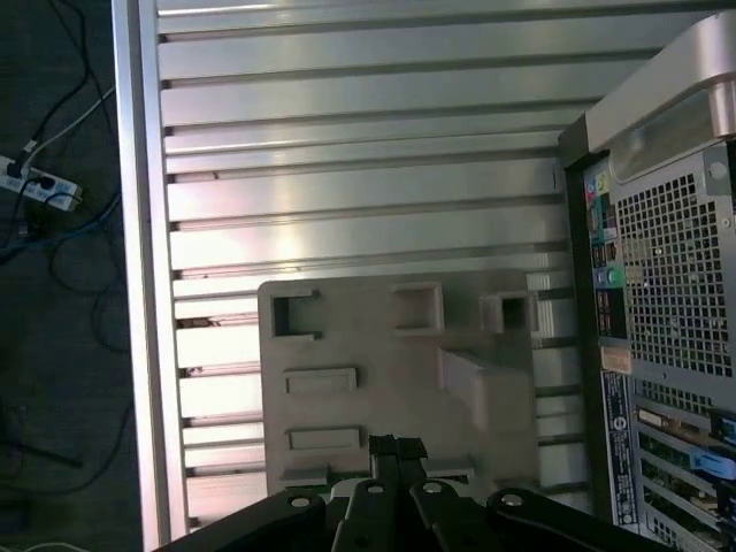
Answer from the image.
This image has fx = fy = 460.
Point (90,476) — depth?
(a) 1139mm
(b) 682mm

(a)

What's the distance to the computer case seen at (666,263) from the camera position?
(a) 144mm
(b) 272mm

(b)

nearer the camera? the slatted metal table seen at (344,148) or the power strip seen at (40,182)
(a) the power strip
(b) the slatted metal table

(b)

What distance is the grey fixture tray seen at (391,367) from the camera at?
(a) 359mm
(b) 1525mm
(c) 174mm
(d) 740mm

(a)

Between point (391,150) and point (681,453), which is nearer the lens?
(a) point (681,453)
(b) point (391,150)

(a)

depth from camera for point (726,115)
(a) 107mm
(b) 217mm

(b)

